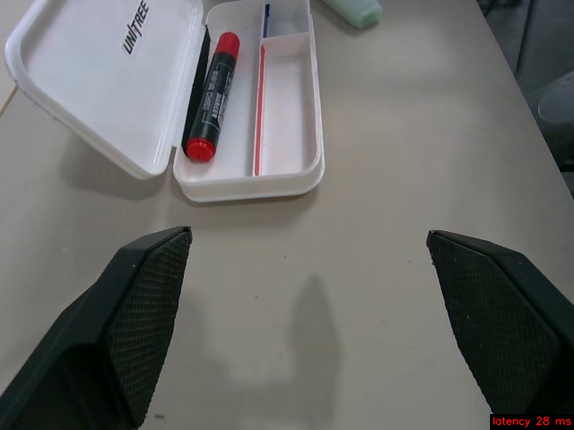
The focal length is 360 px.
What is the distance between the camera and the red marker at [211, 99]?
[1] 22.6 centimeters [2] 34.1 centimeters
1
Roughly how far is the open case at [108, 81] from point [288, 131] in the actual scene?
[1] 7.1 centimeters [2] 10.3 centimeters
2
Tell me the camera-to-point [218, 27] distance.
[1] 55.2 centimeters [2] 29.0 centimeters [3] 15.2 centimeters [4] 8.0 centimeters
2
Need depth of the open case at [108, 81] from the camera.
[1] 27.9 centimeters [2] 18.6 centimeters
2
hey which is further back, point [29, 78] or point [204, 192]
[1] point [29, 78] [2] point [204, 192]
2
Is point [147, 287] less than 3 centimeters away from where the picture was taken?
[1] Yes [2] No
2
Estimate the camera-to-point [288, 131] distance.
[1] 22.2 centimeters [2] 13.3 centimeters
1
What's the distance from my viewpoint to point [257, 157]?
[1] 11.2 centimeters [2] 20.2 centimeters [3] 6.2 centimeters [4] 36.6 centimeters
2
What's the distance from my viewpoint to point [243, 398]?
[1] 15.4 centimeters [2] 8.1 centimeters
1
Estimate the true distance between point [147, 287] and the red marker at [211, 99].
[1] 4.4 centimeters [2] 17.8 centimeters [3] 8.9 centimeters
2
